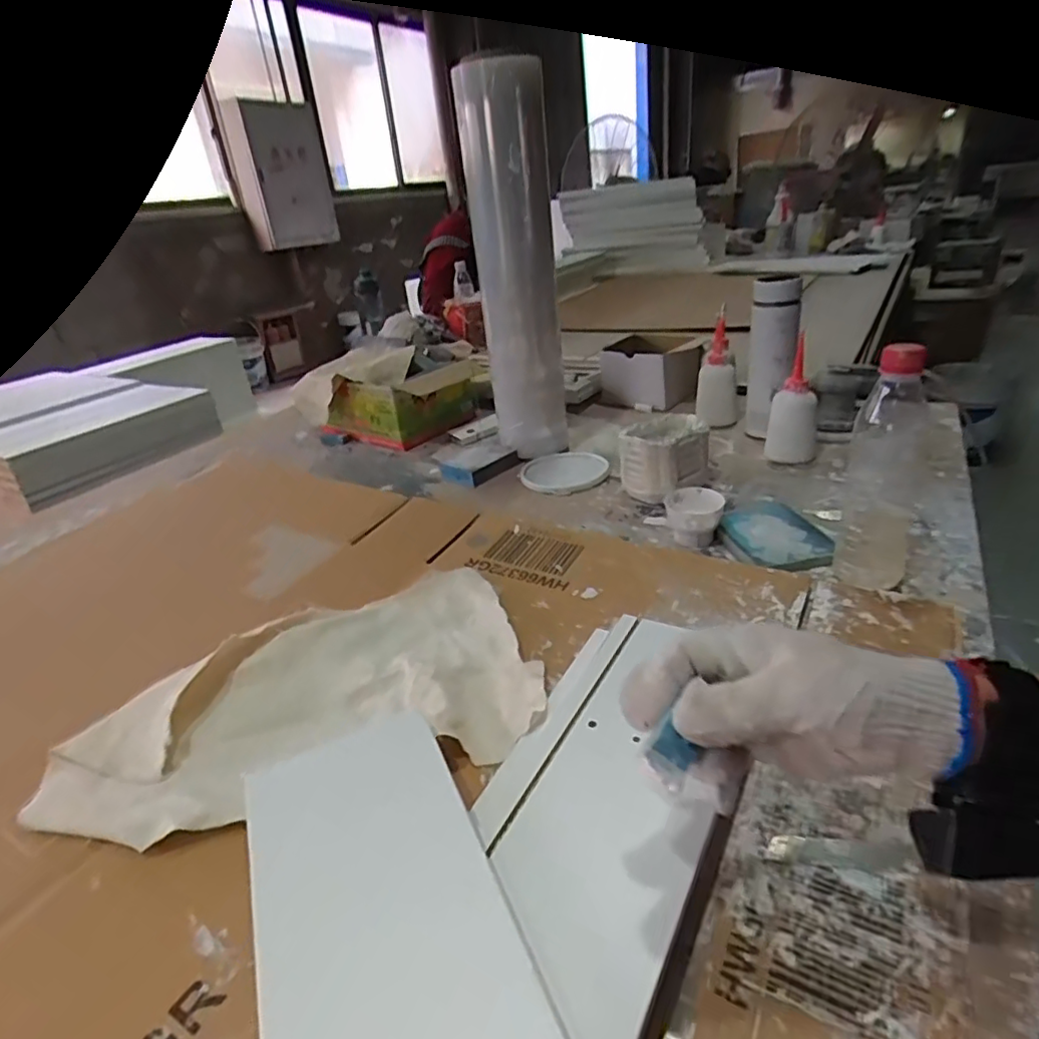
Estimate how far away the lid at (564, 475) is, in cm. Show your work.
Edges: (519, 473), (609, 473)
True size ~ 13.1 cm
Size in the image = 609 - 519 = 90 px
Focal length ~ 630 px
Distance = focal length * true size / size in the image = 630 * 13.1 / 90 = 91.7 cm
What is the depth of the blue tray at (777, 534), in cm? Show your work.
Edges: (721, 518), (833, 560)
True size ~ 13.3 cm
Size in the image = sqrt((833 - 721)**2 + (560 - 518)**2) = 120 px
Distance = focal length * true size / size in the image = 630 * 13.3 / 120 = 69.8 cm
